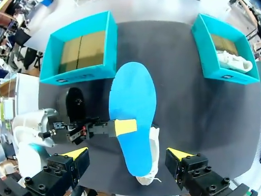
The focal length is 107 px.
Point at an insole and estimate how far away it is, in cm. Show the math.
Location: (132, 98)
Edges: (111, 119), (153, 119)
Size in pixels = 153 - 111 = 42 px
Actual size: about 7.7 cm
Distance from the camera = focal length * actual size / size in pixels = 107 * 7.7 / 42 = 19.6 cm
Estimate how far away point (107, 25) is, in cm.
31.3
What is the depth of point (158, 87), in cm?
43.1
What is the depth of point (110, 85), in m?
0.47
